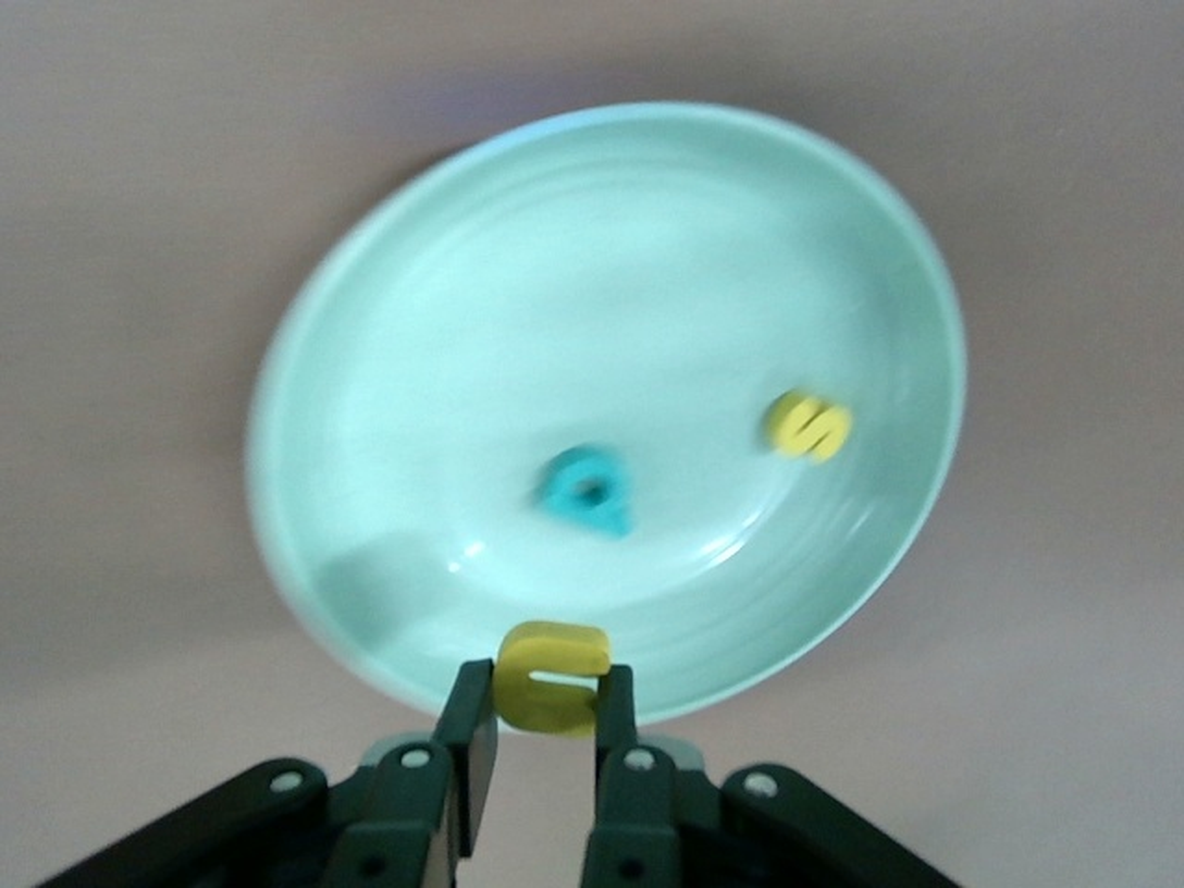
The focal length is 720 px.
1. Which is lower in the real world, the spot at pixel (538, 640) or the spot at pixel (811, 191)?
the spot at pixel (811, 191)
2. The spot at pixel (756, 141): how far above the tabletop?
around 21 millimetres
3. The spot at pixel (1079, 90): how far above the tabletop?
around 0 millimetres
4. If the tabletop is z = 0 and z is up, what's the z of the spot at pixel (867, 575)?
around 23 millimetres
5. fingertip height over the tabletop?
around 77 millimetres
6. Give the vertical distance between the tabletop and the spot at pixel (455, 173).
around 24 millimetres
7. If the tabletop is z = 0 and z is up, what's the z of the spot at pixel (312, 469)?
around 15 millimetres
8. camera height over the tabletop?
around 190 millimetres
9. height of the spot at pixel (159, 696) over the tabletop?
around 0 millimetres
